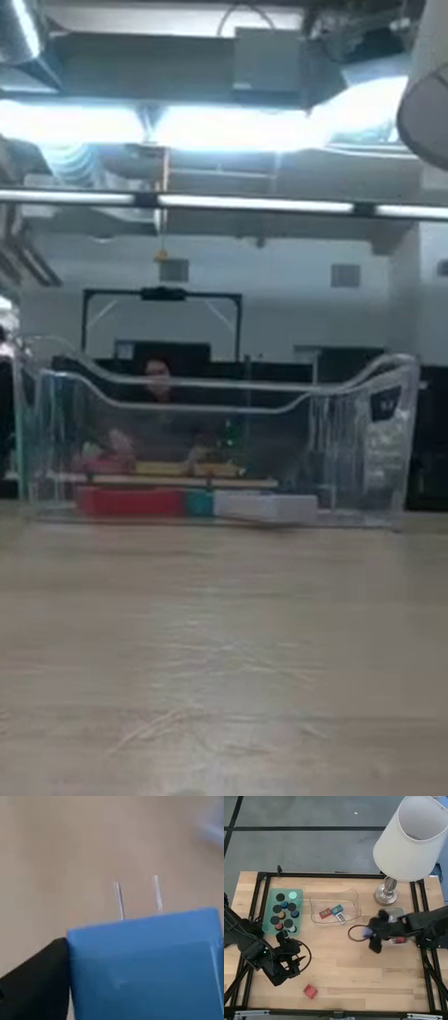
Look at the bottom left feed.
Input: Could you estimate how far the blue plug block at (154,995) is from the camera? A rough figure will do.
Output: I'd say 9 centimetres.
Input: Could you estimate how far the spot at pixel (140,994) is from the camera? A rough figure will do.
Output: I'd say 9 centimetres.
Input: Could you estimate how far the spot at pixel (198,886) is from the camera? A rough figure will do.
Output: I'd say 26 centimetres.
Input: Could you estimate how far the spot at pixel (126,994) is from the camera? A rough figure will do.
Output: I'd say 9 centimetres.
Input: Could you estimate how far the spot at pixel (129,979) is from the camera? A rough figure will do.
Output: I'd say 9 centimetres.
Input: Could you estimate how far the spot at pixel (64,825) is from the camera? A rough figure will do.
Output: I'd say 28 centimetres.
